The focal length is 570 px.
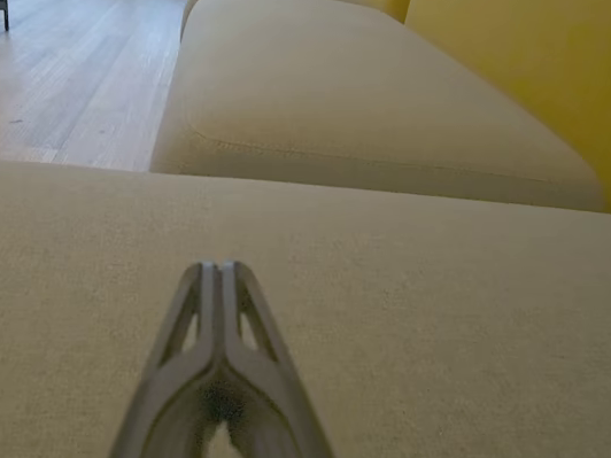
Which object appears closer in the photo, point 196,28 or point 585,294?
point 585,294

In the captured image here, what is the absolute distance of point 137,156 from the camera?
126.3cm

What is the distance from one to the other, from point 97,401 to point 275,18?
102.5 cm

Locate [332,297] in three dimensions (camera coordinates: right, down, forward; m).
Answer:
(0.015, 0.040, 0.342)

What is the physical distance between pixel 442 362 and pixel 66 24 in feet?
7.398

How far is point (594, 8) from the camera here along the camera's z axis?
84.6 centimetres

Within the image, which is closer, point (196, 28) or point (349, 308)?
point (349, 308)

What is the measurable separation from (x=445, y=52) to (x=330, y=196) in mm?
929

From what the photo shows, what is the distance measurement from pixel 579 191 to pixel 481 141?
5.24 inches

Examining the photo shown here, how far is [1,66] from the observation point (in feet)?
5.301

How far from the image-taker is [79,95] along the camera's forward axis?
150.7cm

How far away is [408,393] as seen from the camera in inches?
11.38

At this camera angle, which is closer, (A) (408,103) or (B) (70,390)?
(B) (70,390)

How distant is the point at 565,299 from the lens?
1.270 feet

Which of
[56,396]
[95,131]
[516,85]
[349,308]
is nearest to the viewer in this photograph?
[56,396]

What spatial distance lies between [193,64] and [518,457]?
0.729 metres

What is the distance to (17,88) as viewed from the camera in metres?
1.479

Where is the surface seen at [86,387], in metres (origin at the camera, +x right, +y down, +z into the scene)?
(-0.100, 0.073, 0.253)

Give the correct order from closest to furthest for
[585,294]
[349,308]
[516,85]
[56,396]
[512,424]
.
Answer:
[56,396]
[512,424]
[349,308]
[585,294]
[516,85]

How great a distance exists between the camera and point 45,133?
128.4 centimetres

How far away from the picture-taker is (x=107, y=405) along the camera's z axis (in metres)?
0.246

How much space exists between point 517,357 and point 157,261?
210 millimetres

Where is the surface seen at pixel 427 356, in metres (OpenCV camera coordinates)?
(0.062, 0.066, 0.315)
